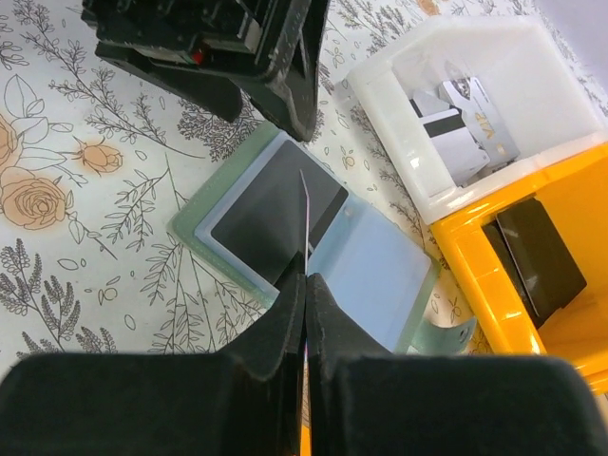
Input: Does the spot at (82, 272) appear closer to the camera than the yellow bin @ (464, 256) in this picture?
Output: Yes.
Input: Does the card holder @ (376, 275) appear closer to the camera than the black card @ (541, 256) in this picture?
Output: Yes.
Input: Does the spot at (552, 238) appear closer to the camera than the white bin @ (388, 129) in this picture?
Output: No.
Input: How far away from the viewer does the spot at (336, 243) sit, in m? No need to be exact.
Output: 0.25 m.
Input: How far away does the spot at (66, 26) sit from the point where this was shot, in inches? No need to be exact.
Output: 9 in.
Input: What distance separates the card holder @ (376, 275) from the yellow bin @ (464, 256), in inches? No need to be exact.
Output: 2 in.
